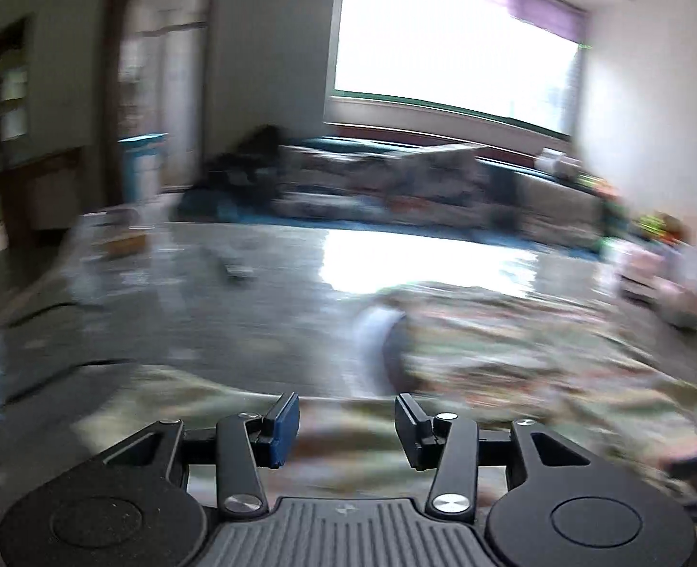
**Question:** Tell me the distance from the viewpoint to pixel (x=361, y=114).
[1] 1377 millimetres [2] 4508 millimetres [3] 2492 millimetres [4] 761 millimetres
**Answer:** [3]

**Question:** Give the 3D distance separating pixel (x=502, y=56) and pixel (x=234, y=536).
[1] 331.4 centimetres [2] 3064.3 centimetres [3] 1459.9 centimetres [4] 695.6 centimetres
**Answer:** [1]

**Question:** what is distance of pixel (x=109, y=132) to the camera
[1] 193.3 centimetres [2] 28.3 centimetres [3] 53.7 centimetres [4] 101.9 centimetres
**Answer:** [1]

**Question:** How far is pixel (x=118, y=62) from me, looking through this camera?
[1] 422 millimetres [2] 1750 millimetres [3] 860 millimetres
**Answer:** [2]

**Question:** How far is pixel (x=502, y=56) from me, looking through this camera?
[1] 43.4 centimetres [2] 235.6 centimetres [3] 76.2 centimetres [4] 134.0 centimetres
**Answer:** [2]

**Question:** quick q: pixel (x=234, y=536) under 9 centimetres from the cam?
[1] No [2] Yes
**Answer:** [2]

